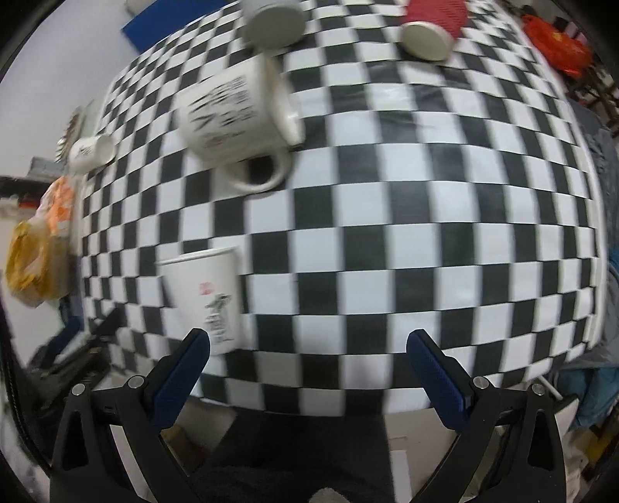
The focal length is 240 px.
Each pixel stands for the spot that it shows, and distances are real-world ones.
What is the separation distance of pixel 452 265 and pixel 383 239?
0.234 ft

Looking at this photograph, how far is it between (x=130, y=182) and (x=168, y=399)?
34.6 cm

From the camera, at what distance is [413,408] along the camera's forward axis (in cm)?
20.2

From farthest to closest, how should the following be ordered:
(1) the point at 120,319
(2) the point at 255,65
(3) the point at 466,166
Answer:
(1) the point at 120,319 > (3) the point at 466,166 > (2) the point at 255,65

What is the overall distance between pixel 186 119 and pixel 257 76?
0.068m

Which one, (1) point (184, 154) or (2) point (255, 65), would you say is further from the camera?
(1) point (184, 154)

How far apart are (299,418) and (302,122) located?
12.67 inches

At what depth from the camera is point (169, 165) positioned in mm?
254

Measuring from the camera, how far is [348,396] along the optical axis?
0.217 m

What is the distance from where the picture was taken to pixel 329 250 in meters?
0.217

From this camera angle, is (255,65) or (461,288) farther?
(461,288)

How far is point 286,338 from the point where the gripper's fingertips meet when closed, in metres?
0.109

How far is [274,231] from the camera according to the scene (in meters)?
0.227

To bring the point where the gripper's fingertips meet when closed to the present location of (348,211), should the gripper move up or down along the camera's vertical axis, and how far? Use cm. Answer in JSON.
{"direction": "up", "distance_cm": 8.2}

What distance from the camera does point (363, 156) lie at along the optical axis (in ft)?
0.678

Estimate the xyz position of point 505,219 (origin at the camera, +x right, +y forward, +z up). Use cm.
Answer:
(20.0, 17.8, 4.3)

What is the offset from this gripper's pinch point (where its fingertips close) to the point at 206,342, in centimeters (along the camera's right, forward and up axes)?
(-5.2, -2.1, -0.4)

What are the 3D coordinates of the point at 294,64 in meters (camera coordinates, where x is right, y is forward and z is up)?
(-0.016, 0.216, 0.239)

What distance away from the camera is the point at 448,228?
0.633ft

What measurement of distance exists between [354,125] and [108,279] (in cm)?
41.7

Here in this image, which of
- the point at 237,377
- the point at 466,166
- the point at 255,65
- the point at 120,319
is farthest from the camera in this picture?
the point at 120,319

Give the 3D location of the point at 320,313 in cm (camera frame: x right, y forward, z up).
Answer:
(1.1, 22.0, -4.8)

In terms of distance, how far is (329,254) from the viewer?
21.7cm

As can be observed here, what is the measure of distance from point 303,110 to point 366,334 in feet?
0.772

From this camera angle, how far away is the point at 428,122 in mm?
191

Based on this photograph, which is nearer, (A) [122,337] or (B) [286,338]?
(B) [286,338]

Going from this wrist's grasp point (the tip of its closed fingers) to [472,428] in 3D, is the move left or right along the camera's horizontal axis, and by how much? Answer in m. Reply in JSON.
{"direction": "right", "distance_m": 0.046}
